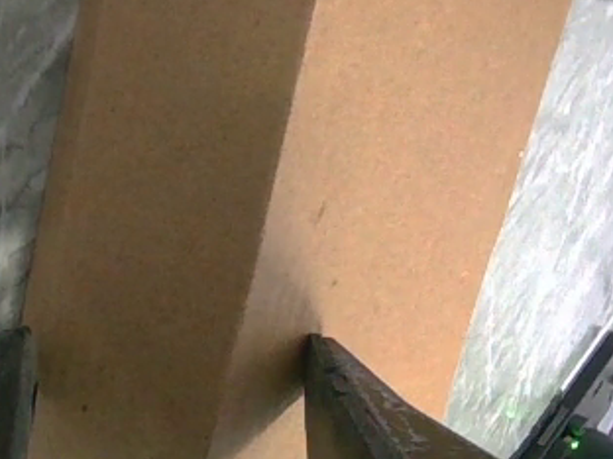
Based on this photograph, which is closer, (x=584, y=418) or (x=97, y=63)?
(x=97, y=63)

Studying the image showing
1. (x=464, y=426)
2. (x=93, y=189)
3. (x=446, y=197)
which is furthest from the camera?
(x=464, y=426)

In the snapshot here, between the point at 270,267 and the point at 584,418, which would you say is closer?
the point at 270,267

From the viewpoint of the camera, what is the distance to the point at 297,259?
0.134 m

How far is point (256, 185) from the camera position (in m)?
0.123

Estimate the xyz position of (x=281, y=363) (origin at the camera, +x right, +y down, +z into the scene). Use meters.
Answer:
(-0.004, 0.022, 0.140)

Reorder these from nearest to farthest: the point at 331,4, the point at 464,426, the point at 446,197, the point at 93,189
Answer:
the point at 331,4 < the point at 93,189 < the point at 446,197 < the point at 464,426

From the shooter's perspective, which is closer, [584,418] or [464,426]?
[464,426]

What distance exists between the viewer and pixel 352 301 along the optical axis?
0.499 ft

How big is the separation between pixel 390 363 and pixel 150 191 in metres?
0.066

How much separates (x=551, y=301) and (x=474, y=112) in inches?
11.65

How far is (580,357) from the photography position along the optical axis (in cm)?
53.8

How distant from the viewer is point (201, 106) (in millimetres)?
128

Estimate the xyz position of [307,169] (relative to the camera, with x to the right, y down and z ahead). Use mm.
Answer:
(0, -9, 128)

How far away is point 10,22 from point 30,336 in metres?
0.053

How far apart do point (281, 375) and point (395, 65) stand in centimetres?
5.3

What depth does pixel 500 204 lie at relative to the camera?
190mm

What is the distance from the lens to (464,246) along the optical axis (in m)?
0.183

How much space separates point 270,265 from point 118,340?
3.0cm

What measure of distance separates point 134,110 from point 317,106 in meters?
0.031

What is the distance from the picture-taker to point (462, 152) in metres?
0.168

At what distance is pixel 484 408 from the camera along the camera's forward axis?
414mm

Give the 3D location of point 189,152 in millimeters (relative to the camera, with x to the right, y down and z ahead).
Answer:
(-18, -12, 129)
